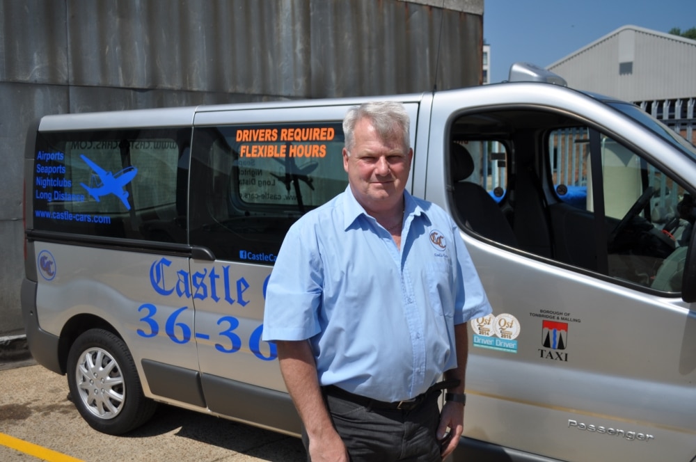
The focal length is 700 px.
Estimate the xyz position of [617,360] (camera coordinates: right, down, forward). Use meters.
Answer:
(1.07, 0.51, 2.76)

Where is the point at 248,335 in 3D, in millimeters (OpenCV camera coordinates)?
(-523, 549, 3682)

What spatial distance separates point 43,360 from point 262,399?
198 cm

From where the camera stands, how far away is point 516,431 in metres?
3.03

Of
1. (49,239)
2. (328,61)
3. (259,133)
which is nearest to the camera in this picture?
(259,133)

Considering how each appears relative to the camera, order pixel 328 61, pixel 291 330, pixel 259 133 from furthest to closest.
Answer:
pixel 328 61, pixel 259 133, pixel 291 330

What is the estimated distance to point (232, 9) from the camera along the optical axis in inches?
312

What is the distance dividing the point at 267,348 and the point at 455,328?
149 centimetres

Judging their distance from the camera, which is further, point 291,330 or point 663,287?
point 663,287

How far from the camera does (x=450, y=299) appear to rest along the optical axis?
2.23 m

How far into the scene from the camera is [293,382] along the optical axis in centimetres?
207

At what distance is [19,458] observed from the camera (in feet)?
14.1

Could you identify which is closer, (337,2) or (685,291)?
(685,291)

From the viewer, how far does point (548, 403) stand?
2.93 m

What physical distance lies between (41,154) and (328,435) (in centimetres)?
351

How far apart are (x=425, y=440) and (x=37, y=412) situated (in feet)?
12.8

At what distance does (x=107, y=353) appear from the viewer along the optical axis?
4.41 metres

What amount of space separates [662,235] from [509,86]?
37.8 inches

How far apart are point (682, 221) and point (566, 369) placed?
83cm

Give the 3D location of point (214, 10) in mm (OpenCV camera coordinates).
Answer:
(-1489, -2448, 7762)

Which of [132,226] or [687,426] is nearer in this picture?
[687,426]

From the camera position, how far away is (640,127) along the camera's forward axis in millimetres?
2779

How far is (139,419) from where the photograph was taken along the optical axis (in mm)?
4488
